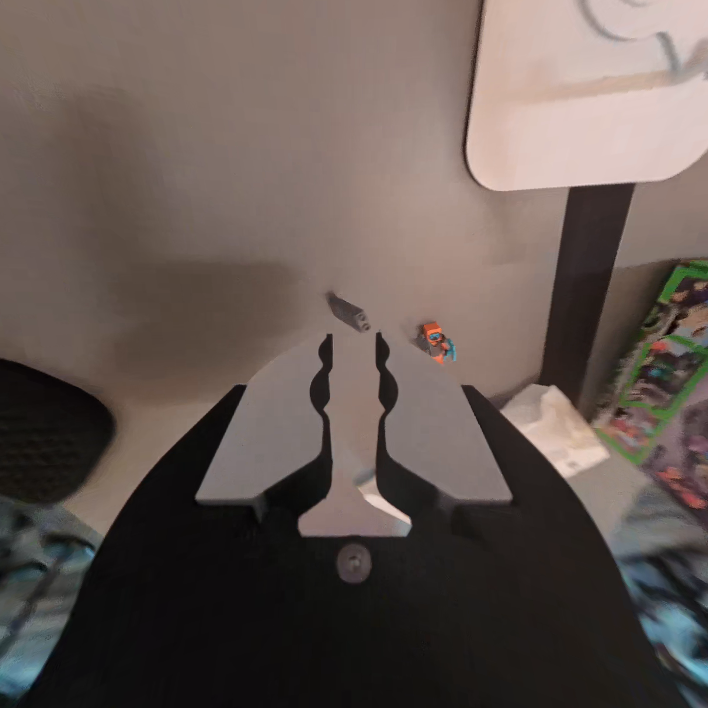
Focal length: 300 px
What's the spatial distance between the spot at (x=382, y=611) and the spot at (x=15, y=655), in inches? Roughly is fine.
170 in.
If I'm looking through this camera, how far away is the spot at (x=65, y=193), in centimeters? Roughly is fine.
19 cm.
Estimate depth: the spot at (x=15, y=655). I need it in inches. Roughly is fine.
94 in.
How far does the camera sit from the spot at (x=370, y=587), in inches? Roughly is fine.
2 in.
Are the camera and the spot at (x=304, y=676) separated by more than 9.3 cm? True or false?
False.
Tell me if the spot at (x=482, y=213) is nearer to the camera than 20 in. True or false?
True.
